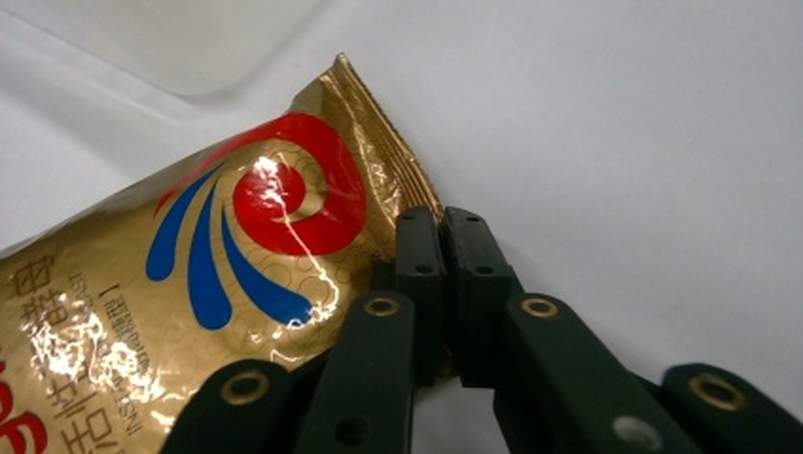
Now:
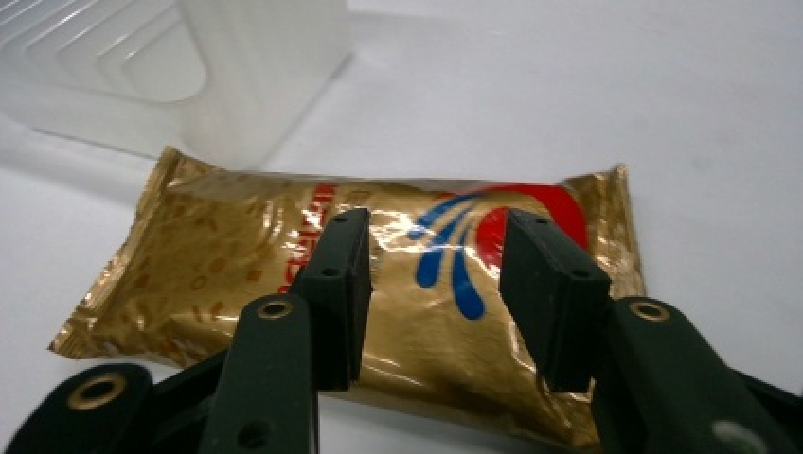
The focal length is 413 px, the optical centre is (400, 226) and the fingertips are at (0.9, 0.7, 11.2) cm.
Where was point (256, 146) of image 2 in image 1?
[235, 64]
